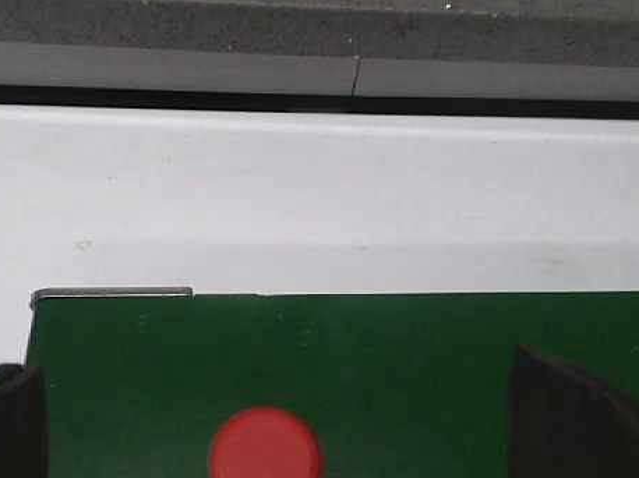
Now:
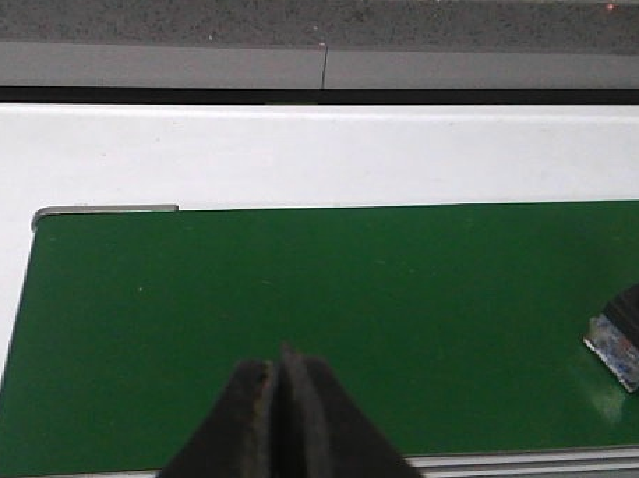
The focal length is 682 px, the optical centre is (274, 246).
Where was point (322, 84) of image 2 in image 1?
[353, 91]
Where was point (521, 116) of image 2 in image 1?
[572, 134]
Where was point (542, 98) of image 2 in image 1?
[597, 111]
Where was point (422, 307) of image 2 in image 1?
[459, 430]
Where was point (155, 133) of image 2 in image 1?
[166, 148]
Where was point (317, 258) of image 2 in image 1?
[345, 361]
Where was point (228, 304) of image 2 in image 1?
hidden
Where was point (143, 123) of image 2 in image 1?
[152, 135]
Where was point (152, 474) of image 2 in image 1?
out of view
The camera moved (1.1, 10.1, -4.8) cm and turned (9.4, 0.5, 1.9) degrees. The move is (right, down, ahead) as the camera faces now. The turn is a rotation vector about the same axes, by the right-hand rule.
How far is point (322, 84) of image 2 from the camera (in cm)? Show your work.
Match in image 1: (353, 91)
Lens distortion: small
Without the rotation = (353, 91) rotated by (-9.4, -0.5, -1.9) degrees = (342, 203)
Parallax in y = 203 − 84 = 119 px
Pixels from centre = 203 − 246 = -43 px
Depth = (focal length × move down − pixels from centre × move ahead) ÷ parallax = (682 × 10.1 − (-43) × (-4.8)) ÷ 119 = (6888.2 − 206.4) ÷ 119 = 6681.8 ÷ 119 = 56.1 cm
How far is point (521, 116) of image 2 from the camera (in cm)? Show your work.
Match in image 1: (572, 134)
Lens distortion: small
Without the rotation = (572, 134) rotated by (-9.4, -0.5, -1.9) degrees = (559, 238)
Parallax in y = 238 − 116 = 122 px
Pixels from centre = 238 − 246 = -8 px
Depth = (focal length × move down − pixels from centre × move ahead) ÷ parallax = (682 × 10.1 − (-8) × (-4.8)) ÷ 122 = (6888.2 − 38.4) ÷ 122 = 6849.8 ÷ 122 = 56.1 cm
